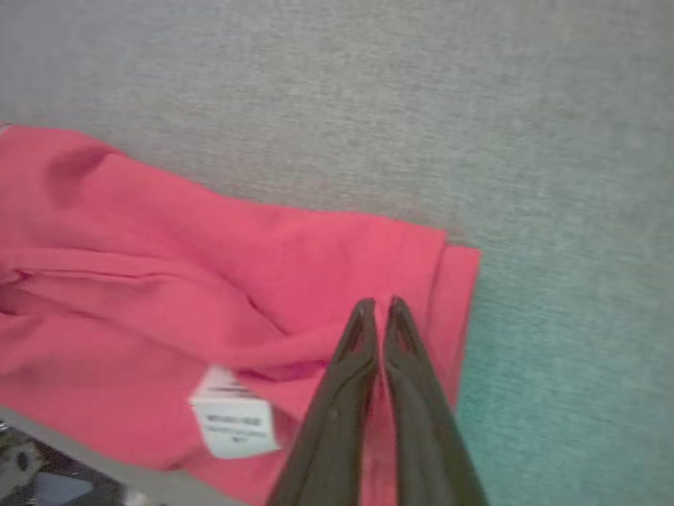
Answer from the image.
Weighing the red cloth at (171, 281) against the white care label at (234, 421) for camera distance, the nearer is the white care label.
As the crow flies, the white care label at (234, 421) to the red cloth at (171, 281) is 2.2 in.
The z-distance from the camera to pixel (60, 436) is 7.1 in.
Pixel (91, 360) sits 6.1 in from the camera.
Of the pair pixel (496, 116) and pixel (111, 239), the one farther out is pixel (111, 239).
